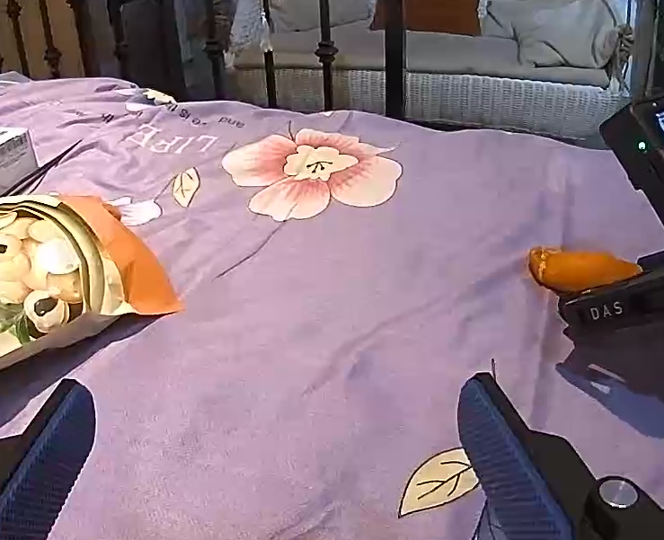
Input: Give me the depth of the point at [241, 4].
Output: 157.5 centimeters
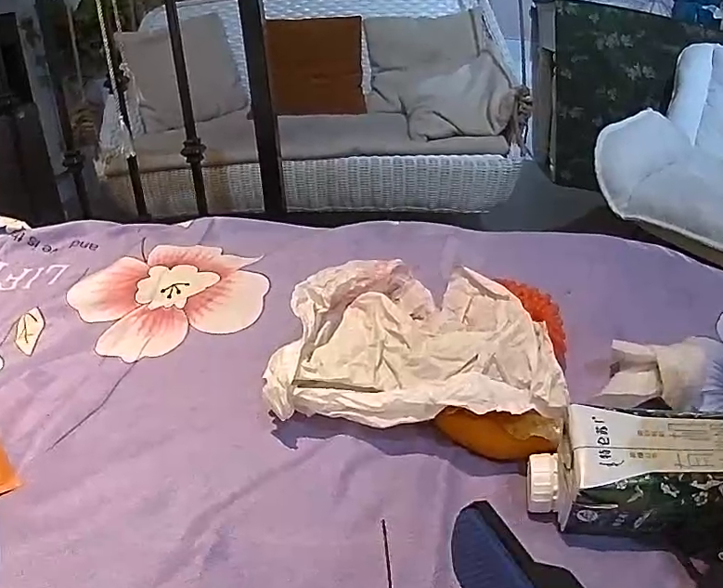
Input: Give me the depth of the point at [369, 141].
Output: 141.3 centimeters
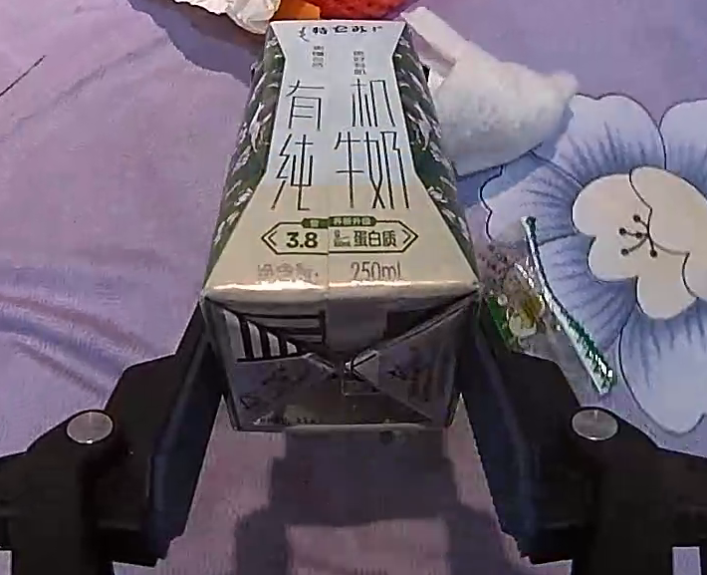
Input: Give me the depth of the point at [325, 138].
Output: 12.2 centimeters
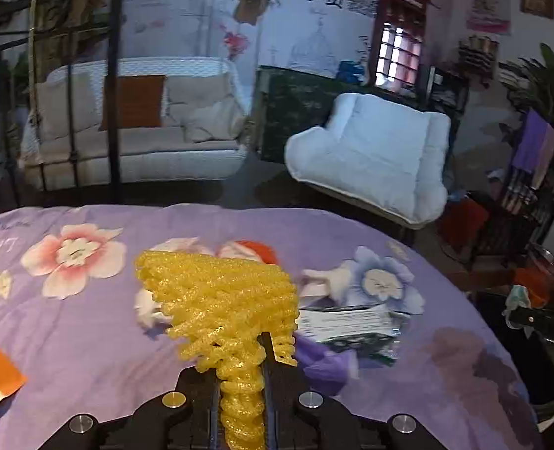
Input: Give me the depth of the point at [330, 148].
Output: 151.9 centimeters
